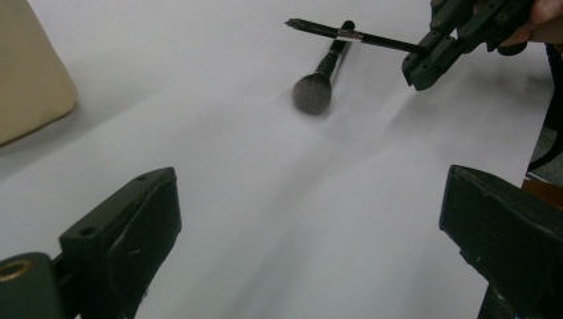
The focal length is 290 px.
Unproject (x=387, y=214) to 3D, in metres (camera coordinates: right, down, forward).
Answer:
(0.073, 0.038, 0.201)

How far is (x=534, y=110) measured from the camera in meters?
0.292

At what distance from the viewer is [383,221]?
0.646ft

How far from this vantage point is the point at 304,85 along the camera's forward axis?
0.794 ft

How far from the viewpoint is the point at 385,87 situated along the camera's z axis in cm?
29.1

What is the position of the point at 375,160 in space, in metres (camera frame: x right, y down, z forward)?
(0.074, 0.000, 0.230)

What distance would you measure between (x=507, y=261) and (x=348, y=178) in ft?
0.486

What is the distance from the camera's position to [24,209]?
6.92 inches

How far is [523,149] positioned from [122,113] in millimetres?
347

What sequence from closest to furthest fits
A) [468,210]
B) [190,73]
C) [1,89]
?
1. [468,210]
2. [1,89]
3. [190,73]

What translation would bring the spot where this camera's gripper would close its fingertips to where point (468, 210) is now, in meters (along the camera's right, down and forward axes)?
(0.043, 0.007, -0.033)

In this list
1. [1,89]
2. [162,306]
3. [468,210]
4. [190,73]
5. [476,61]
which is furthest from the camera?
[476,61]

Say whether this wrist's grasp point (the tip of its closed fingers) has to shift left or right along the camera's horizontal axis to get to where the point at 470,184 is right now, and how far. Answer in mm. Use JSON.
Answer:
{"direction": "right", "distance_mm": 43}

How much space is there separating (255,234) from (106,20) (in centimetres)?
29.3

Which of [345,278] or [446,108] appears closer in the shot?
[345,278]

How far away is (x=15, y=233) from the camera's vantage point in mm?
167

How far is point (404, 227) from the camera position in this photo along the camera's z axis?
196 mm

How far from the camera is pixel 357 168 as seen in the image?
22.3 cm

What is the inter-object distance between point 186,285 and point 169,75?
0.622ft

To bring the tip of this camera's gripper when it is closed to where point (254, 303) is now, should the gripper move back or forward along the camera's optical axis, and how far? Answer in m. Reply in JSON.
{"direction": "forward", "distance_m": 0.044}

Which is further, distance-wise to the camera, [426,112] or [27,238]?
[426,112]

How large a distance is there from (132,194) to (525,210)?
0.309ft

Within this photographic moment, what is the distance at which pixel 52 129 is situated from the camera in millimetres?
215

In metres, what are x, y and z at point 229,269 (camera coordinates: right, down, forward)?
(-0.031, 0.064, 0.167)

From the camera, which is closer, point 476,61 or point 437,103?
point 437,103

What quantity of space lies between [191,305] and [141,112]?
157 mm

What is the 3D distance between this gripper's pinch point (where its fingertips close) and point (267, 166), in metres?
0.103
